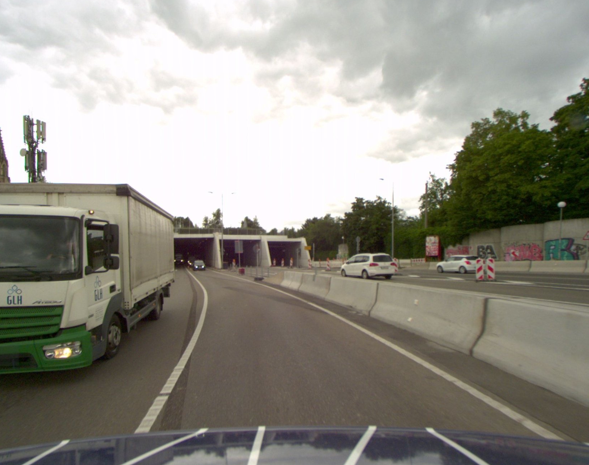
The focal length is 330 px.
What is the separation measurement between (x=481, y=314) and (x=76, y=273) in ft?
19.5

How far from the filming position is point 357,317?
879 cm

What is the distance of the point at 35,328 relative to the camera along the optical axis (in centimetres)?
373

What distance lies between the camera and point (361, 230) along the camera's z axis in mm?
54409

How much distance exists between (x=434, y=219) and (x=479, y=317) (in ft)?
188

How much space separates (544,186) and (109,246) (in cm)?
3756

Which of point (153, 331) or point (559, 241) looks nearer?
point (153, 331)

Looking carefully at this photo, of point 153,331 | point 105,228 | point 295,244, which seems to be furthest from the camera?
point 295,244

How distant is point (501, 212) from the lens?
33.4 meters

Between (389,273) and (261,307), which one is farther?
(389,273)

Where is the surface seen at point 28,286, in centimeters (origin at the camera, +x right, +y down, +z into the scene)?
(-339, 68, 376)

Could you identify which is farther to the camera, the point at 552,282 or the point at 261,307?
the point at 552,282

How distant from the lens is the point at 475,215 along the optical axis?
37742 mm

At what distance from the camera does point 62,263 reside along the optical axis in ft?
17.2

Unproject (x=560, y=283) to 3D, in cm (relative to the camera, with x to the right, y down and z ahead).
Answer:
(1252, 256, 1693)

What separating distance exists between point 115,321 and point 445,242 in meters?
44.4

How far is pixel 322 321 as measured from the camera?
8.48 meters

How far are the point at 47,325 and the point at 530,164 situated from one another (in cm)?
3916

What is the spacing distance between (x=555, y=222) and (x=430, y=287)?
20250mm

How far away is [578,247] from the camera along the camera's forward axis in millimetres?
28347

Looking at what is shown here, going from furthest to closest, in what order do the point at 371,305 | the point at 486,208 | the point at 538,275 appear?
1. the point at 486,208
2. the point at 538,275
3. the point at 371,305

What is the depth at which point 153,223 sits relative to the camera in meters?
7.73

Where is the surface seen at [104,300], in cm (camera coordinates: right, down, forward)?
(-320, 114, 507)
